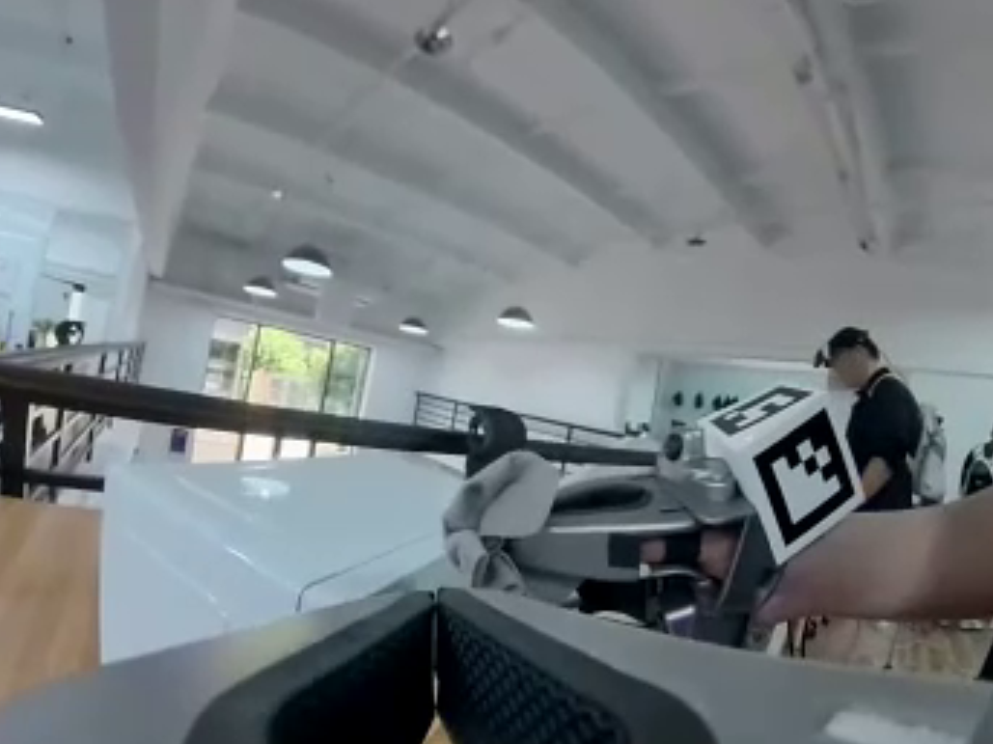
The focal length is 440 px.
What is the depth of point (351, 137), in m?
4.401
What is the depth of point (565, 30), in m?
2.347
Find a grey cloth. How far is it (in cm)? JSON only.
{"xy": [508, 502], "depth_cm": 22.1}
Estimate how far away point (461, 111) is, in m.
3.561
